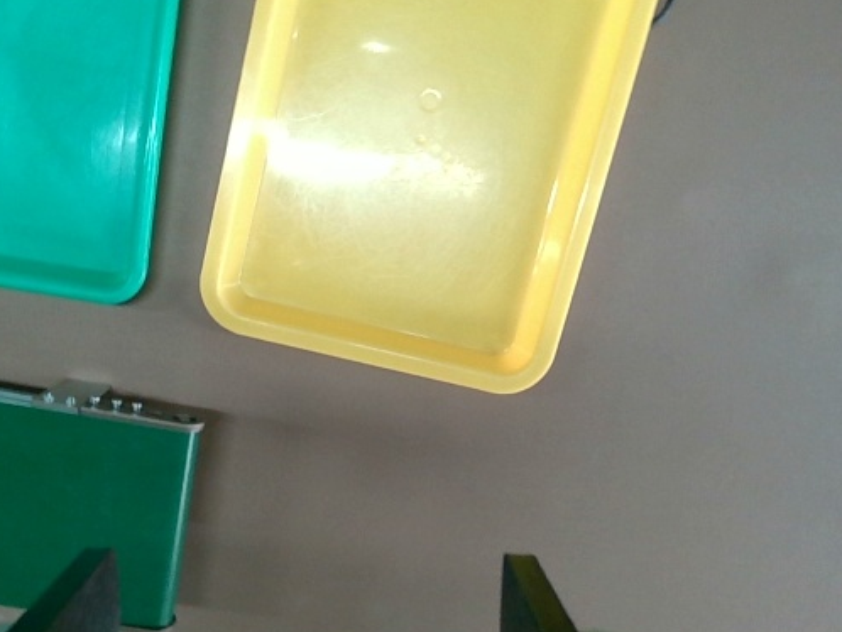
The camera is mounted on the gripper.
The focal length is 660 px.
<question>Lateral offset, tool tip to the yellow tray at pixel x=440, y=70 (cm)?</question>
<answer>7.3 cm right, more or less.</answer>
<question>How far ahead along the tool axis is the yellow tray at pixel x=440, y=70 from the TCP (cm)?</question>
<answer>Approx. 33.5 cm.</answer>
